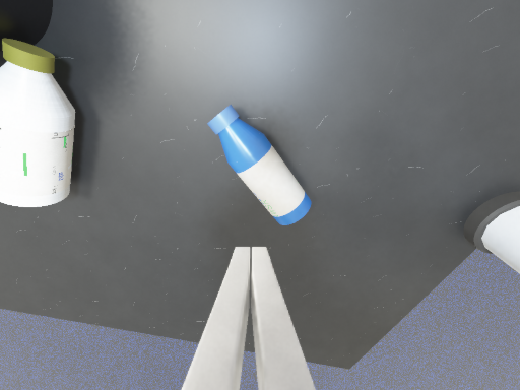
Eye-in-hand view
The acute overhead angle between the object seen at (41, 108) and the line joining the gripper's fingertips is 65°.
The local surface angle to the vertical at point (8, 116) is 73°.
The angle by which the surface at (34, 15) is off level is 89°.
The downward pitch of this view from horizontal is 61°.
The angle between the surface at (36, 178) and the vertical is 45°.
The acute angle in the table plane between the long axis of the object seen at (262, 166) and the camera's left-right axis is 54°.
